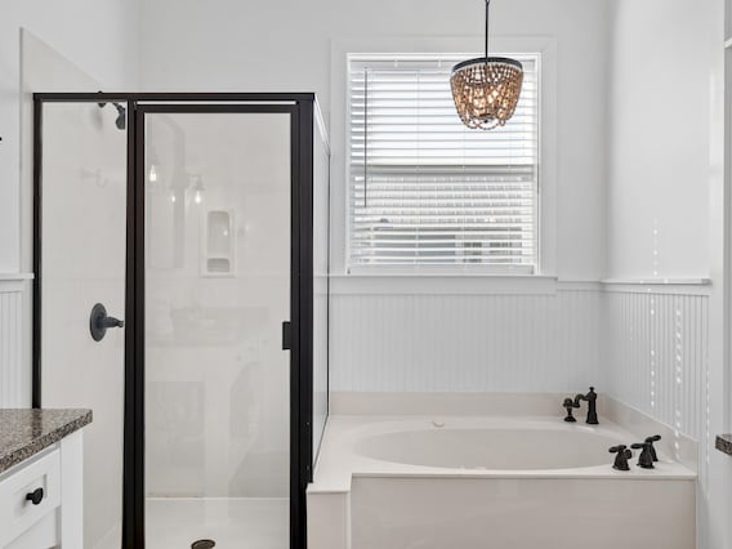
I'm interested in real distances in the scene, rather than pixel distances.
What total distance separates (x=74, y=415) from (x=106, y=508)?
3.13 feet

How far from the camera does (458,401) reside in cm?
326

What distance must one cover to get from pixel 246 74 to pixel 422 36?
2.93ft

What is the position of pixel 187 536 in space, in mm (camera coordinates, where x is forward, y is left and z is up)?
(2243, 612, -900)

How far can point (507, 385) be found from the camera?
3.27m

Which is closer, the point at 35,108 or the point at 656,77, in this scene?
the point at 35,108

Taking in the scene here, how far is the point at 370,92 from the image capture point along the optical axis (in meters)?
3.32

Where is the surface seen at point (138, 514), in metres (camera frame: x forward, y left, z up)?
(2.24, 0.78, -0.82)

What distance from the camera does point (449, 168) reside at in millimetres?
3307

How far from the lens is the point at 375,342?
326cm

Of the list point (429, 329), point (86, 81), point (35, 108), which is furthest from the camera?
point (429, 329)

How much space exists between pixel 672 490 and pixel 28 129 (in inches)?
102

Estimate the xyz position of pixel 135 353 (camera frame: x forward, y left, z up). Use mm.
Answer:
(2245, 791, -272)

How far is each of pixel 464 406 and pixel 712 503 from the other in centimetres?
122

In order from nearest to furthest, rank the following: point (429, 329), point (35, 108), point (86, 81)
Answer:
point (35, 108) → point (86, 81) → point (429, 329)

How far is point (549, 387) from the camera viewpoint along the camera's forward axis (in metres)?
3.27

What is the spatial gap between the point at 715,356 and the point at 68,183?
7.49ft

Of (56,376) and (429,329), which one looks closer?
(56,376)

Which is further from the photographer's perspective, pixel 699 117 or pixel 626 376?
pixel 626 376

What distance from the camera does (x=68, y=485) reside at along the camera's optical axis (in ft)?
4.63

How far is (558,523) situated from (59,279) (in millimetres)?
1980

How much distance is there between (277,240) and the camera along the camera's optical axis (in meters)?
2.25

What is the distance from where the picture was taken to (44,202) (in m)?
2.24
